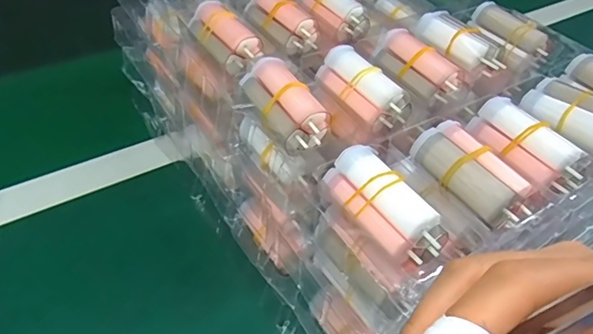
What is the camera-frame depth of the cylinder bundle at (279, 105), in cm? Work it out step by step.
Opposite edges: (254, 63), (319, 145)
Physical size parallel to the image plane ≈ 6.6 cm
Size in pixels = sqrt((319 - 254)^2 + (145 - 63)^2) = 105 px
Focal length ≈ 460 px
Depth = focal length * physical size / size in pixels = 460 * 6.6 / 105 = 28.9 cm
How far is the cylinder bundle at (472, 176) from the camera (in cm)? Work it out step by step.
Opposite edges: (425, 130), (526, 214)
Physical size parallel to the image plane ≈ 7.3 cm
Size in pixels = sqrt((526 - 425)^2 + (214 - 130)^2) = 131 px
Depth = focal length * physical size / size in pixels = 460 * 7.3 / 131 = 25.6 cm
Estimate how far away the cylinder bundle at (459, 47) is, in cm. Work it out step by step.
Opposite edges: (423, 14), (498, 69)
Physical size parallel to the image plane ≈ 7.2 cm
Size in pixels = sqrt((498 - 423)^2 + (69 - 14)^2) = 93 px
Depth = focal length * physical size / size in pixels = 460 * 7.2 / 93 = 35.6 cm
